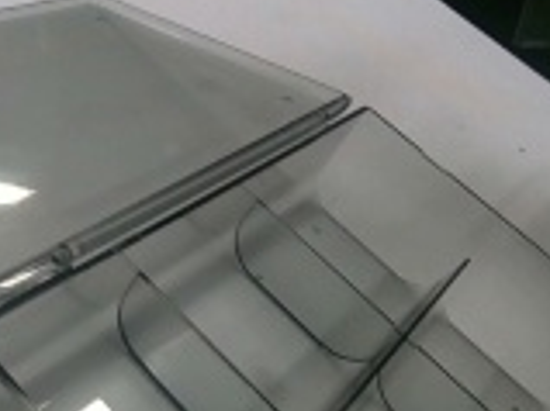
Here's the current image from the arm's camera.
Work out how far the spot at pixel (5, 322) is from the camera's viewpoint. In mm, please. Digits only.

136

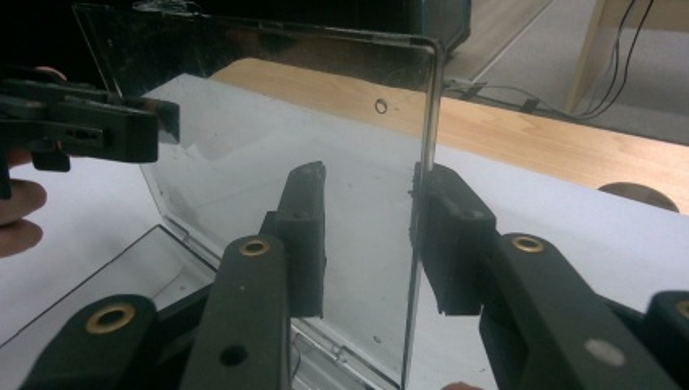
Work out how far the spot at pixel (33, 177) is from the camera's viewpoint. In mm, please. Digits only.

380

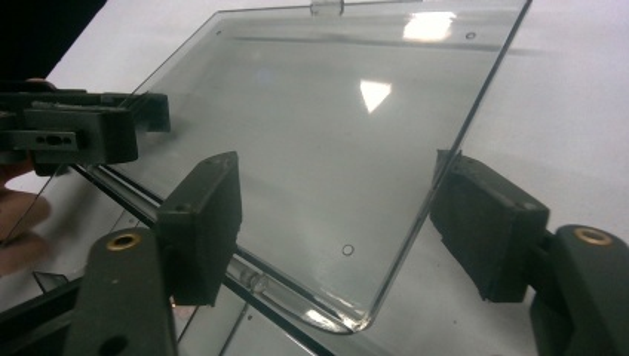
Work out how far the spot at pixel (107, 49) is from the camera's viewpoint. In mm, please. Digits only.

344

